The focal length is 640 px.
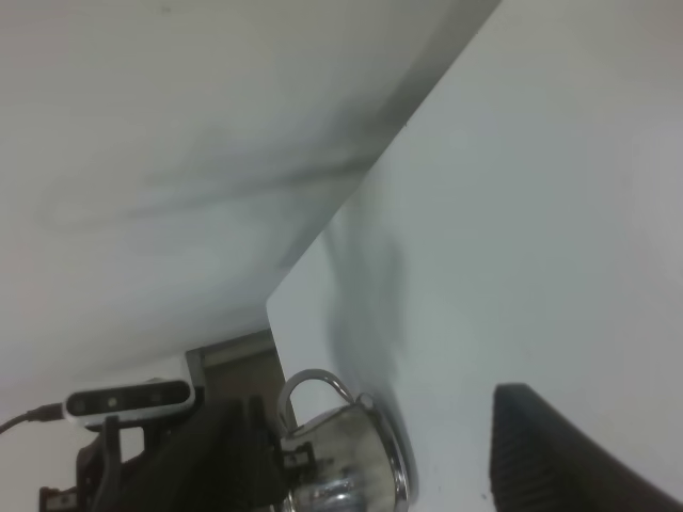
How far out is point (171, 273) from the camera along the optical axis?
63.5 centimetres

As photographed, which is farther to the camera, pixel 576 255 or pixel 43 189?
pixel 43 189

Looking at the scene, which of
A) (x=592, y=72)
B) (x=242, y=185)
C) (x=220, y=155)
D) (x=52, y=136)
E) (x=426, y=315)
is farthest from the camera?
(x=242, y=185)

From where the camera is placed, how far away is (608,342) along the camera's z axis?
0.808 feet

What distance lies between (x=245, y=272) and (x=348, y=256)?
20.8 cm

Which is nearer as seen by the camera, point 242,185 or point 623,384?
point 623,384

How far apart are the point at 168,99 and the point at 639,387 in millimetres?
275

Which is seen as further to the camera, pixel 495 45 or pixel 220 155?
pixel 220 155

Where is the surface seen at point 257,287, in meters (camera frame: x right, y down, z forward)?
(-0.099, 0.033, 0.775)

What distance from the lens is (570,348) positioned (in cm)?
27.0

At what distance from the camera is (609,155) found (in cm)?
22.4

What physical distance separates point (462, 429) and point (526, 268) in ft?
0.465

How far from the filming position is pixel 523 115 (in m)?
0.266

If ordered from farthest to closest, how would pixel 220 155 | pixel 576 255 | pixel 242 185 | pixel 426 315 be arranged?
1. pixel 242 185
2. pixel 220 155
3. pixel 426 315
4. pixel 576 255

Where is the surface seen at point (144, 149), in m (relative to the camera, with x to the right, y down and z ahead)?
(-0.122, -0.069, 0.405)

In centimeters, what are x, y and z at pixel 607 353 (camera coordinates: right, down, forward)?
(10.3, 3.6, 24.8)

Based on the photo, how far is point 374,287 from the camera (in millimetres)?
487

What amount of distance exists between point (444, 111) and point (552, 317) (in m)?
0.118

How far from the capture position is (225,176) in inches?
18.51

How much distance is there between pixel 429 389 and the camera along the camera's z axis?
425 millimetres

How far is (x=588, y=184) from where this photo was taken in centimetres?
23.8

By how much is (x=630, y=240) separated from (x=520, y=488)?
147 millimetres

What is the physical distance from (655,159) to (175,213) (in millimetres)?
379
